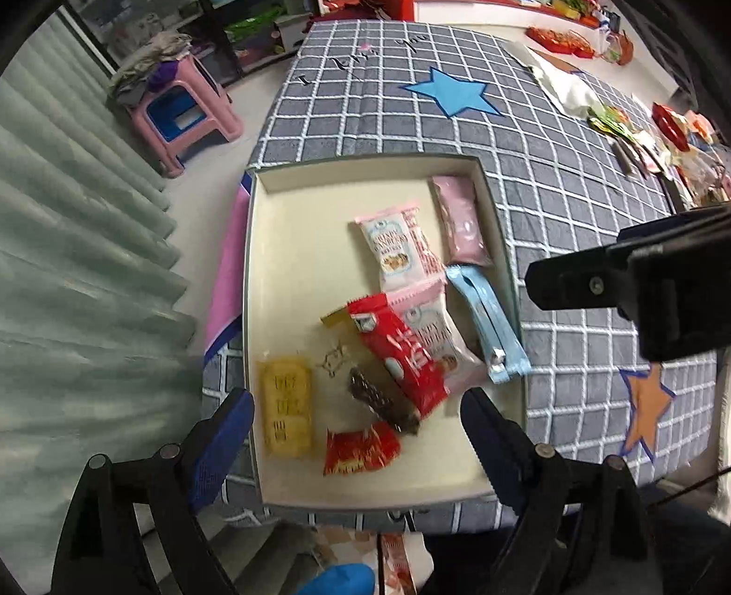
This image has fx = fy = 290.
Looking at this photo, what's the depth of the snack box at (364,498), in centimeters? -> 18.9 cm
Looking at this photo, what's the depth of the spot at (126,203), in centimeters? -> 59.1 cm
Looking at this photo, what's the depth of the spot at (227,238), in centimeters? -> 24.8 cm
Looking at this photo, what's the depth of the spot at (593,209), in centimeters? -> 24.7 cm
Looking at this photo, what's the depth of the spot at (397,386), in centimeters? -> 20.9 cm
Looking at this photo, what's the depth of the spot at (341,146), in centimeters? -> 26.8 cm
